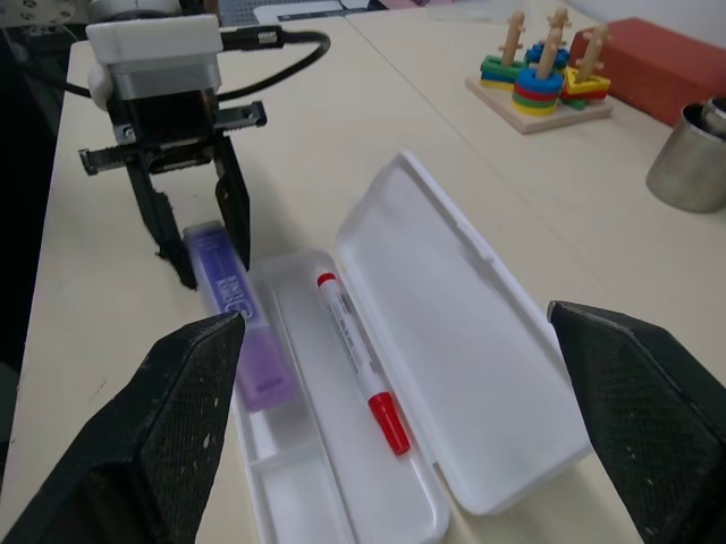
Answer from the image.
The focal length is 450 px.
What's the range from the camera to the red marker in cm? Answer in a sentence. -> The red marker appears at a camera distance of 25.9 centimetres.
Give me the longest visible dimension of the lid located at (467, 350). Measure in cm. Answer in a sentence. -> A ruler laid along the lid located at (467, 350) would read about 20.0 centimetres.
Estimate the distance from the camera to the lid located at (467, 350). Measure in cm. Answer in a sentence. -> The photo places the lid located at (467, 350) at a depth of 22.5 centimetres.
